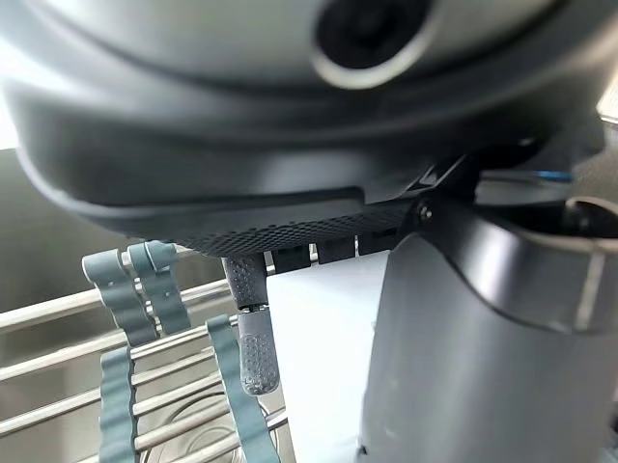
depth at the spot at (261, 241) - 8.2 centimetres
depth of the spot at (548, 238) - 4.2 centimetres
sensor-to-spot at (462, 155) distance - 5.4 centimetres
distance from the spot at (531, 181) to the spot at (462, 155) - 1.2 centimetres
viewer distance to the spot at (574, 305) - 4.2 centimetres
range to the spot at (531, 181) - 5.0 centimetres
